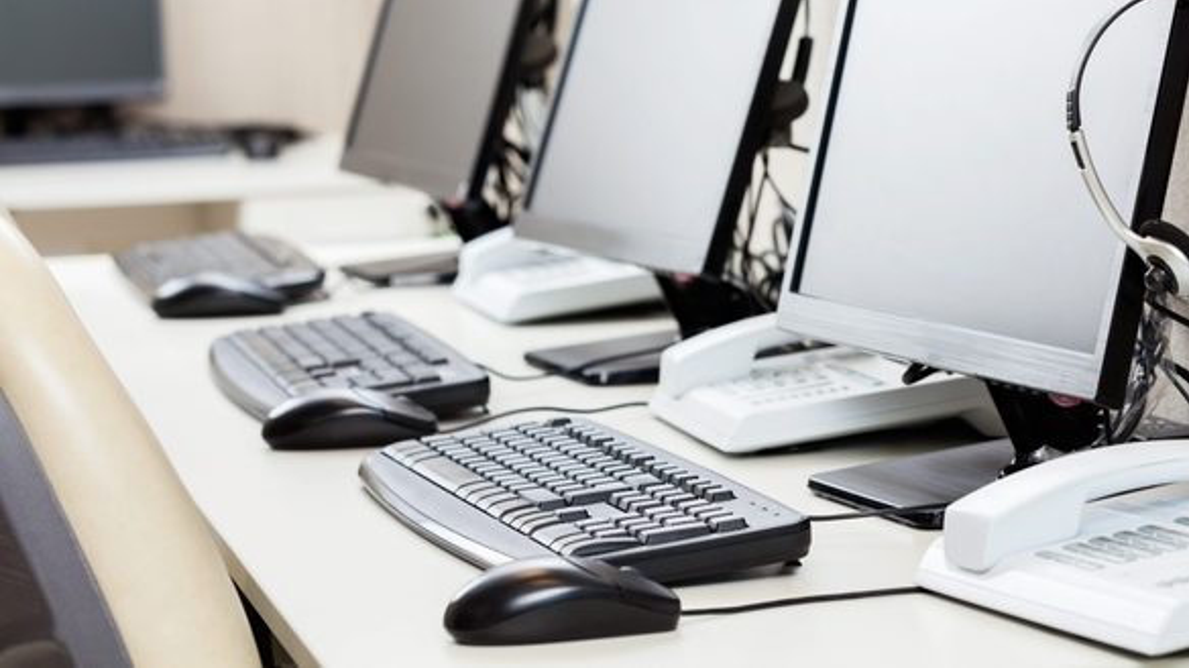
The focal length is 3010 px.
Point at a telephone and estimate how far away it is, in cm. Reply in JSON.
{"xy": [797, 390], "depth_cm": 191.0}
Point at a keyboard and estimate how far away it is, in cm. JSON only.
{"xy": [581, 499], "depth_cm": 165.4}
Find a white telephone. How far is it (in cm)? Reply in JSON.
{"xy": [1177, 542], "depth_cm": 155.0}
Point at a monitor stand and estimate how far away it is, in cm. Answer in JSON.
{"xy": [980, 461], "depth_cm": 180.1}
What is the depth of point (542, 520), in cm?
162.2
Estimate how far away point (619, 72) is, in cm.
224.3
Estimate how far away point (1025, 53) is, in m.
1.746
